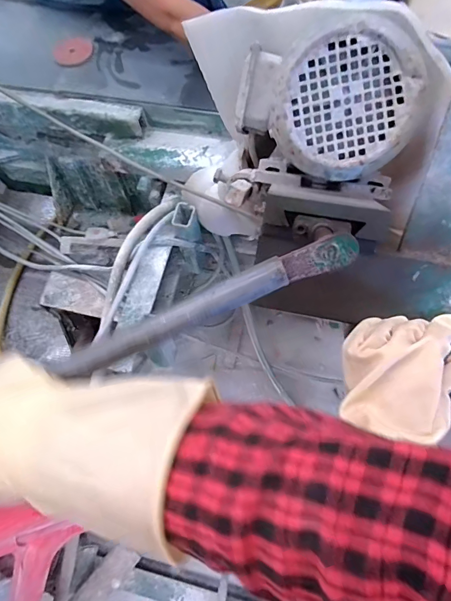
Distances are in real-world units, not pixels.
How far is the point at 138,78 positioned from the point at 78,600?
1139 millimetres

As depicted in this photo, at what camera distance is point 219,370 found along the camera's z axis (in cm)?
125.1

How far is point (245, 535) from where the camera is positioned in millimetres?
162

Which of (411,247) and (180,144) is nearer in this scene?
(411,247)

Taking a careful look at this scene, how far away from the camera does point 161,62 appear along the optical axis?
32.22 inches

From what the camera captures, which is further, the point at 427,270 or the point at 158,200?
the point at 158,200

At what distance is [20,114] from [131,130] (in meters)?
0.252

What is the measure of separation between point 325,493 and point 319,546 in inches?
0.76

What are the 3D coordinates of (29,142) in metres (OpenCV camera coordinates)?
(-0.485, -0.391, 0.929)

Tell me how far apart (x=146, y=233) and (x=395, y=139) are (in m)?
0.574

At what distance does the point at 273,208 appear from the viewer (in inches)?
14.65

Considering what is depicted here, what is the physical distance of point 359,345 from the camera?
0.378 metres

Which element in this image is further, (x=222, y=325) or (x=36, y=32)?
(x=222, y=325)

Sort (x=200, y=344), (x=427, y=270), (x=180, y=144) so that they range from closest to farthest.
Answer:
(x=427, y=270)
(x=180, y=144)
(x=200, y=344)

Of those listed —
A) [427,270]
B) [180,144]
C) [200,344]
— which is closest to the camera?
[427,270]

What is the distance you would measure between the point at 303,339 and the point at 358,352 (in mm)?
887

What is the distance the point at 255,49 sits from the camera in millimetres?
433

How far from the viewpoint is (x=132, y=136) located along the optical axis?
2.693 ft

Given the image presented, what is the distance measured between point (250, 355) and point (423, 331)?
35.17 inches

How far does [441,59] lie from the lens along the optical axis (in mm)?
388

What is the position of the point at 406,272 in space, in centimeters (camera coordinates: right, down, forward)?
(18.6, -2.9, 38.6)

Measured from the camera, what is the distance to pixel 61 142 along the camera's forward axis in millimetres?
932

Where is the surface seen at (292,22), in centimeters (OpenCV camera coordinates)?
(7.7, -32.3, 43.6)
